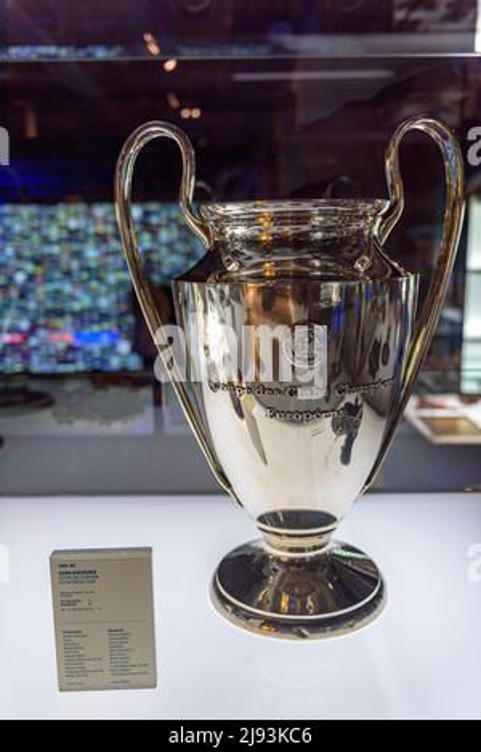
Taking depth into account, the point at (x=472, y=238) and the trophy base at (x=299, y=590) are 75 cm apart.
Of the trophy handle at (x=138, y=265) and the point at (x=318, y=85), the camera is closer to the trophy handle at (x=138, y=265).
The trophy base lies at roughly 163 cm from the camera.
Looking at the point at (x=472, y=238) and the point at (x=116, y=592), the one further back is the point at (x=472, y=238).
The point at (x=212, y=369) lies at roughly 156 cm from the camera.
